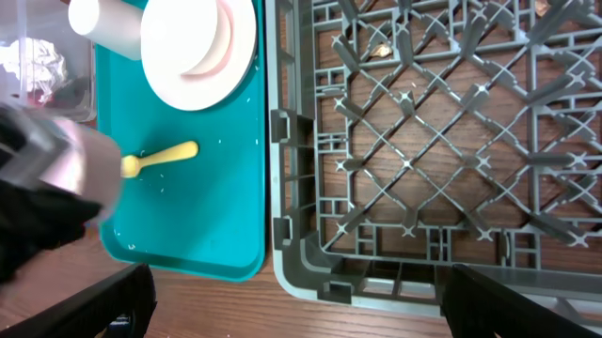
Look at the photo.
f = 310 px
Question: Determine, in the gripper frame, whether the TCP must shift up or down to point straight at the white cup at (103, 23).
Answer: up

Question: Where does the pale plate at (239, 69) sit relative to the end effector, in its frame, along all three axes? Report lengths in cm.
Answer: 7 to the left, then 2 up, then 32 forward

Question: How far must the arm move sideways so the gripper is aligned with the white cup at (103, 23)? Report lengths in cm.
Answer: 25 to the left

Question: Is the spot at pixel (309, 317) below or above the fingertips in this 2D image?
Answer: below

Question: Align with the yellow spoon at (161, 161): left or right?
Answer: left

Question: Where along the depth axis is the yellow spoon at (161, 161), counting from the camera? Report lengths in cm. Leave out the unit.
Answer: 44

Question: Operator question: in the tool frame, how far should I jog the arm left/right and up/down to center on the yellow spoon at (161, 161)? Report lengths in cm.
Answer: 20 to the left, then 10 down

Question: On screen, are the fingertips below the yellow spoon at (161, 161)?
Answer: yes

